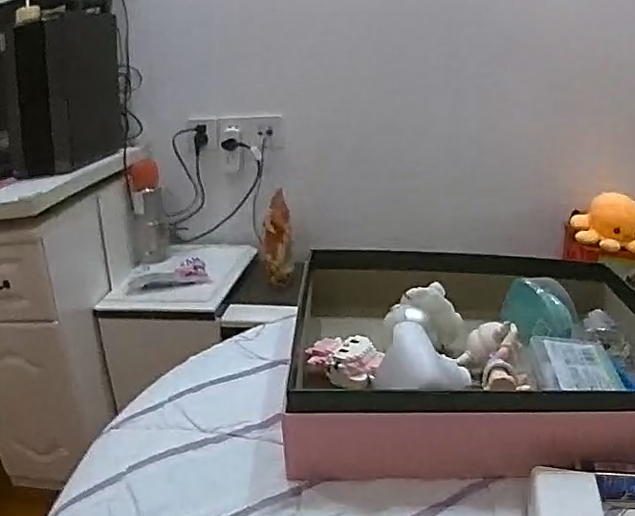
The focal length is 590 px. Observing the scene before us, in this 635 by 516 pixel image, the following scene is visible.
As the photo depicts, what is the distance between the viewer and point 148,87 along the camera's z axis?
1503mm

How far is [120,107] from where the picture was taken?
1449mm

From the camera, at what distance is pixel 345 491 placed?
313 mm

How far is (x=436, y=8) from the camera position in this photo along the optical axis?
134.7 cm

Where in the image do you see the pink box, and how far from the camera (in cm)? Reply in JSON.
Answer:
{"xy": [504, 444], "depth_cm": 31.2}

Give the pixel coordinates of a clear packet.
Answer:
(579,365)

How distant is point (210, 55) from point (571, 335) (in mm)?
1269

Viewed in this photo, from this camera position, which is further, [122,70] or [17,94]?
[122,70]

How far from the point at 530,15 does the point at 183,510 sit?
1.40 m

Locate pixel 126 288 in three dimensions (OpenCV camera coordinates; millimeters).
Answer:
(-445, 56, 1331)

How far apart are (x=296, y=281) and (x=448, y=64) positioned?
0.66 meters

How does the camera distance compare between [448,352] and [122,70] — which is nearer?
[448,352]

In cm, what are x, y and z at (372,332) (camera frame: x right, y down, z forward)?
(4.7, 6.3, 49.9)

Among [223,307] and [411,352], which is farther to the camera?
[223,307]

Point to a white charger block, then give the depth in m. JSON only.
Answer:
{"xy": [566, 511], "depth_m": 0.265}

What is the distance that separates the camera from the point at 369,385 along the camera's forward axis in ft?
1.30

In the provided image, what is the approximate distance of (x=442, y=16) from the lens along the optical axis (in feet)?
4.43

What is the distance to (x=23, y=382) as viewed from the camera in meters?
1.19

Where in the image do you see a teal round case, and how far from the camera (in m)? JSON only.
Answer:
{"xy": [540, 310], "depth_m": 0.447}

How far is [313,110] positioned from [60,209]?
0.66 meters

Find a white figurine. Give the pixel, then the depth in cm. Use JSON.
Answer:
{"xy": [421, 363], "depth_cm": 35.3}

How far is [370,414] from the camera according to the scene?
1.019 ft
